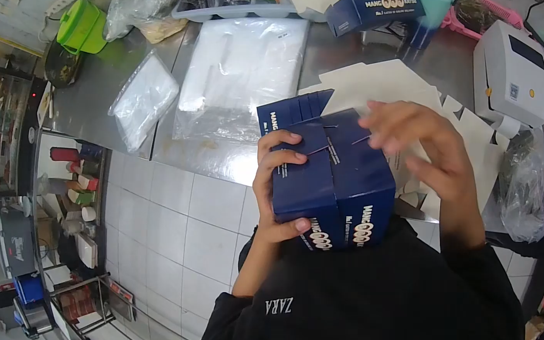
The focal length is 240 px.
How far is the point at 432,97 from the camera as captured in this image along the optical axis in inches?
17.10

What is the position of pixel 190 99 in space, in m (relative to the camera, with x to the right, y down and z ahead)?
(-0.227, -0.191, 0.612)

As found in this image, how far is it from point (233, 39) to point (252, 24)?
67 millimetres

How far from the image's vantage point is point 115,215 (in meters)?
1.82

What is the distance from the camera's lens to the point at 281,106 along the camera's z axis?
0.43m

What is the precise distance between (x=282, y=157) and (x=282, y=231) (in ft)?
0.24

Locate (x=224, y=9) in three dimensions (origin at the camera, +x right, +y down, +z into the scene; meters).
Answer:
(-0.149, -0.461, 0.567)

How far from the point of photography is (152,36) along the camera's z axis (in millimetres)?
638

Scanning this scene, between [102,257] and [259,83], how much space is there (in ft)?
7.68

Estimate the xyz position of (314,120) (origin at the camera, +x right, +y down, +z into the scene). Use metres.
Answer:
(0.047, -0.056, 0.263)

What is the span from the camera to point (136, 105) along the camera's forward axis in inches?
25.79

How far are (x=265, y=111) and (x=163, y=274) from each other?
179.2 cm

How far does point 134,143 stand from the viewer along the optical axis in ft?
2.17

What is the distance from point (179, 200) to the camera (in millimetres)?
1638

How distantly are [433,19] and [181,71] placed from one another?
80.3cm

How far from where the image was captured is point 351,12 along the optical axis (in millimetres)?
315

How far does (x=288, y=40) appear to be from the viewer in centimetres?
53.2

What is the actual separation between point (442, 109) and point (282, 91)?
39.1 centimetres
